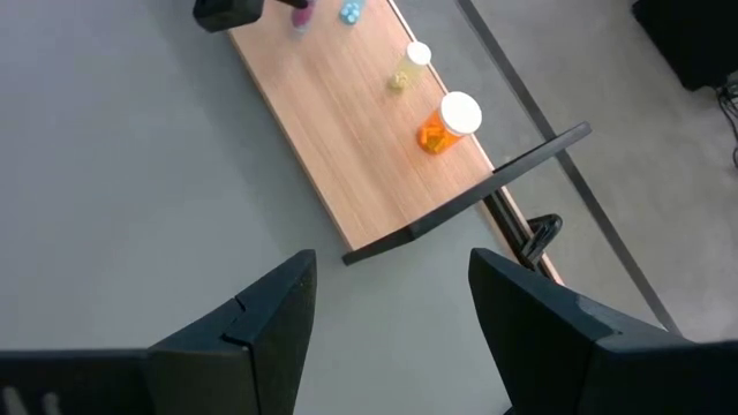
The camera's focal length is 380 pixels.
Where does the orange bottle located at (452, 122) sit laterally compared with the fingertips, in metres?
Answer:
0.073 metres right, approximately.
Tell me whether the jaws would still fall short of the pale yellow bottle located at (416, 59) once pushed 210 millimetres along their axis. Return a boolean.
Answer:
True
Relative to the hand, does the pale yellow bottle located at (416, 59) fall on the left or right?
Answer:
Should be right.
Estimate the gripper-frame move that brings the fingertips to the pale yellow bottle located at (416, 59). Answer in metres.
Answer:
You'd move 0.041 metres right, 0.061 metres up and 0.306 metres forward.
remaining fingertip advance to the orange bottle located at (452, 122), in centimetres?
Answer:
Approximately 27.0 centimetres.
